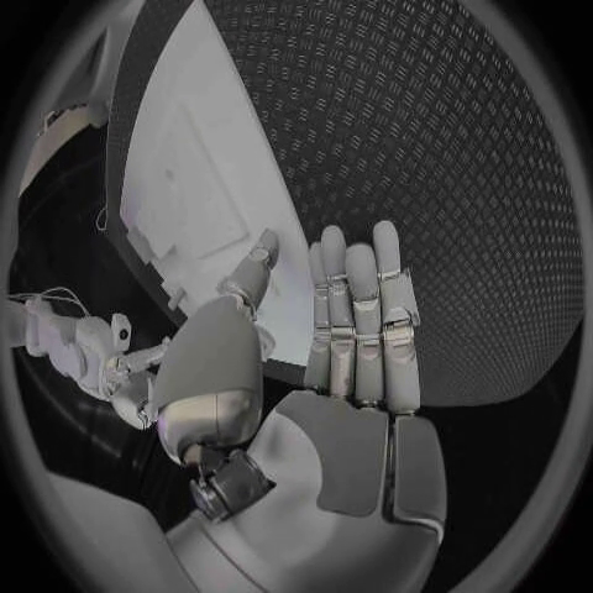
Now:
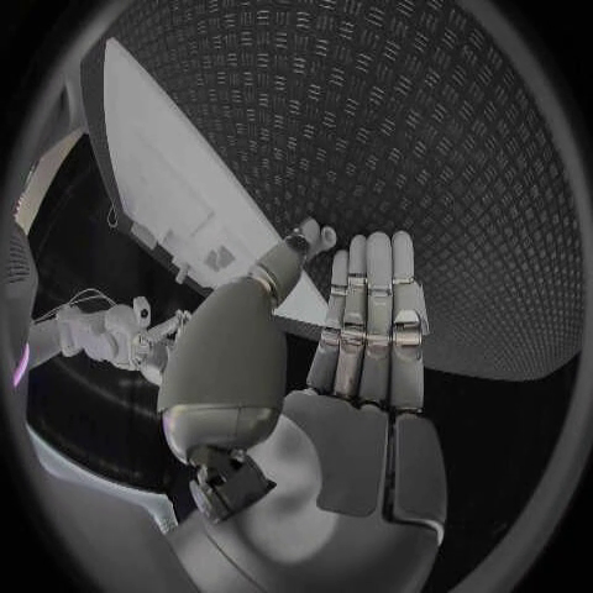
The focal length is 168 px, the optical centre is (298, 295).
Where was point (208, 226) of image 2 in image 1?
[232, 248]
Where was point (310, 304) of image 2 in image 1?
hidden
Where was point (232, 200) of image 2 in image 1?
[279, 223]
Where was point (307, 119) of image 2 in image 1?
[385, 167]
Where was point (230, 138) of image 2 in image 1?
[303, 159]
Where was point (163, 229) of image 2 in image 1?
[167, 242]
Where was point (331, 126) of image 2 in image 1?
[403, 179]
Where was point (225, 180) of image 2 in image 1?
[279, 200]
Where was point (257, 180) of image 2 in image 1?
[316, 209]
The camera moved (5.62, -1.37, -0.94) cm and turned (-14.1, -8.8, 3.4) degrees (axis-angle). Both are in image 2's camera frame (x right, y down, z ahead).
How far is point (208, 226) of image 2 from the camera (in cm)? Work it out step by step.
Same point in image 1: (232, 248)
Lens distortion: too large to triangulate
Depth ≈ 17.2 cm
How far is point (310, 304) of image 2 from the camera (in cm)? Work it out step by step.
Same point in image 1: hidden, so can't triangulate
Depth ≈ 24.4 cm
